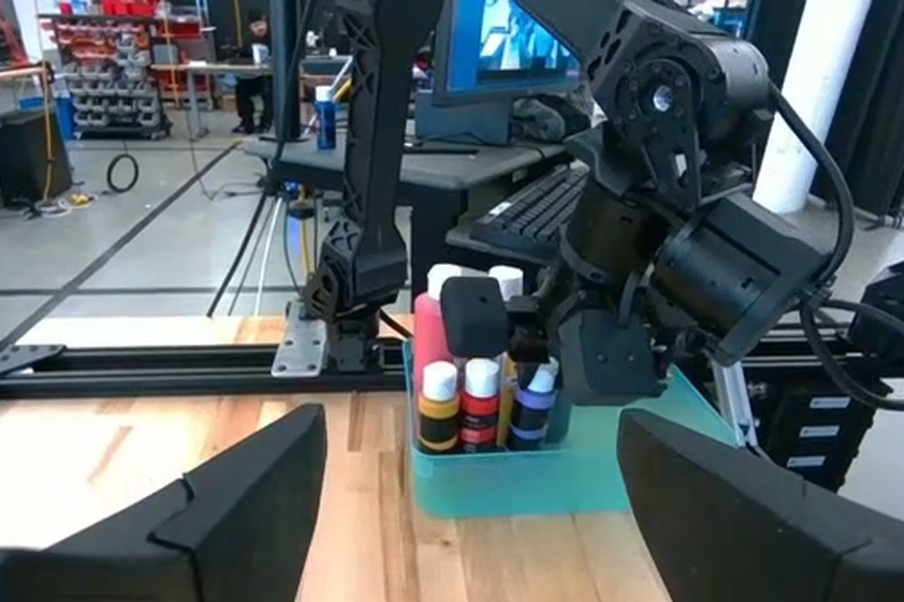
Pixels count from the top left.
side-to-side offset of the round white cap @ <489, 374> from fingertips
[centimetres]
right: 4.3 cm
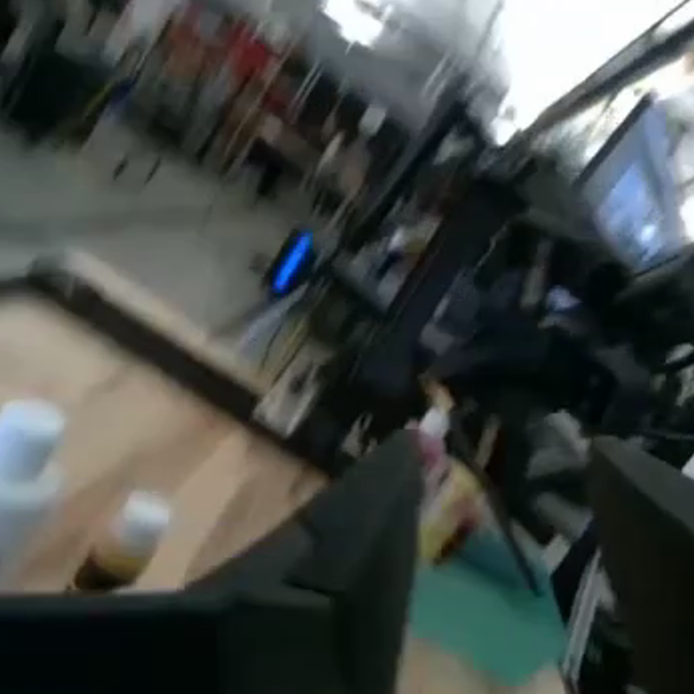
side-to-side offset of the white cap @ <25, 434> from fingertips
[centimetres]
left: 18.3 cm
